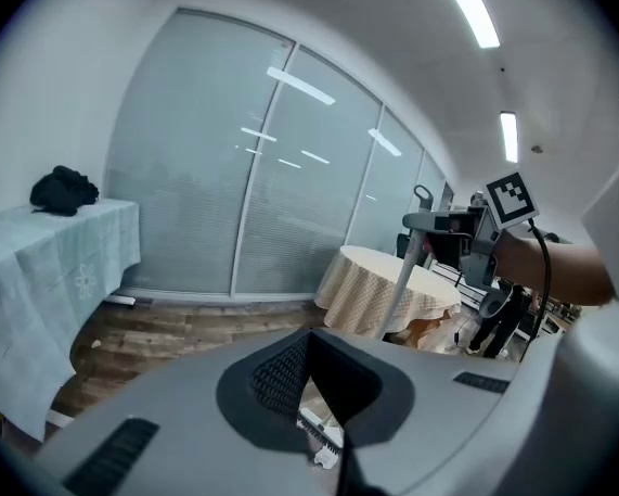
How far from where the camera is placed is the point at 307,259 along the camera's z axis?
1619 mm

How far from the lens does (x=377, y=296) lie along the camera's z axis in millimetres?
847

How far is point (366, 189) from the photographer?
1677mm

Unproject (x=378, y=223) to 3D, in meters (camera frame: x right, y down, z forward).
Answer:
(0.867, -0.312, 1.953)

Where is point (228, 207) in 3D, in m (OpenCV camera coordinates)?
(-0.599, -0.297, 1.118)

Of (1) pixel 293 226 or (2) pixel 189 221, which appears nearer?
(2) pixel 189 221

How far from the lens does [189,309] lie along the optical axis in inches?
42.78

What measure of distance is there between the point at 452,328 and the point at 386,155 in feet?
8.36

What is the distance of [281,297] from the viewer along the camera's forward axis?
5.261ft

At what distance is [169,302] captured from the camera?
105.4 cm

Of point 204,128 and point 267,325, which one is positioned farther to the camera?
point 267,325

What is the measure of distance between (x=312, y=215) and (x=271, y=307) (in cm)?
94.7

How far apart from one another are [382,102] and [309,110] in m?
0.98

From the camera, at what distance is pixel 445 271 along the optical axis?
342.8cm

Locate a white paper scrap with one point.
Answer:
(326, 458)

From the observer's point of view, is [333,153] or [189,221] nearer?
[189,221]

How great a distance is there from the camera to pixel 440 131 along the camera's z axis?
205.4 cm

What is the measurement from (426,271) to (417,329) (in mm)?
528
